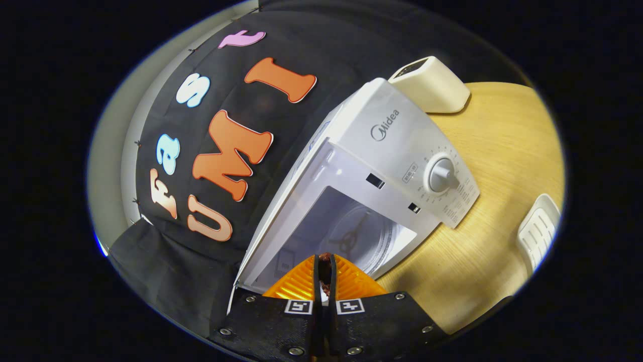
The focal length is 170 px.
In the real scene, the open microwave located at 382,166 and pixel 222,166 are separated by 679mm, point to point.
In the real scene, pixel 202,111 and pixel 200,233 are separated by 796mm, point to point.
In the real scene, pixel 282,115 and pixel 328,72 are separated by 300mm, point to point.
In the real scene, pixel 377,273 and pixel 201,178 are separated by 796mm, point to point.
Between pixel 328,72 and the open microwave located at 382,166, the lens is nearest to the open microwave located at 382,166.
The distance from the camera to pixel 201,178 is 597mm.
The camera is separated from pixel 377,273 by 241mm.
